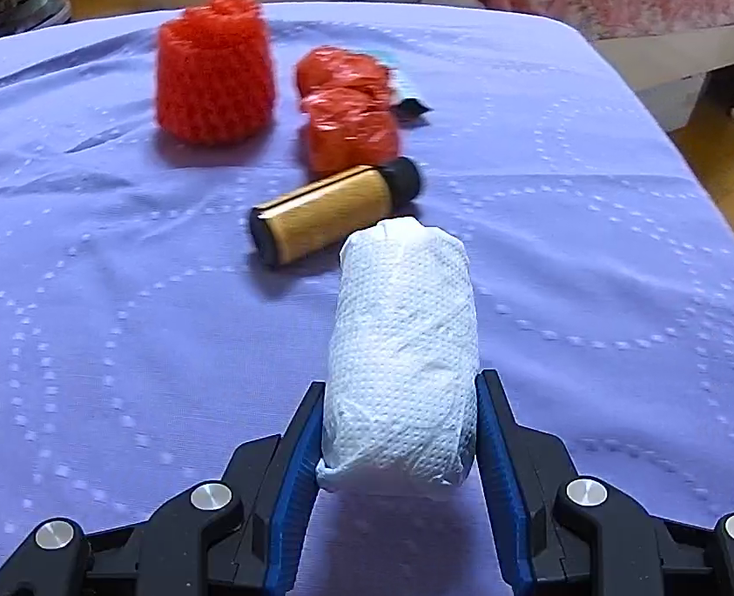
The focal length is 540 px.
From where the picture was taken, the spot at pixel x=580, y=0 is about 0.752 meters away.
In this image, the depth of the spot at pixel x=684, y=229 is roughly 0.215 meters.
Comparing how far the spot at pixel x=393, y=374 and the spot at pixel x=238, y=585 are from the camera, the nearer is the spot at pixel x=238, y=585.
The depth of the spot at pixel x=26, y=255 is 0.194 meters.
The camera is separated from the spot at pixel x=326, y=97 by 0.210 meters.
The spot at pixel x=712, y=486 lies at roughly 0.135 meters from the camera.
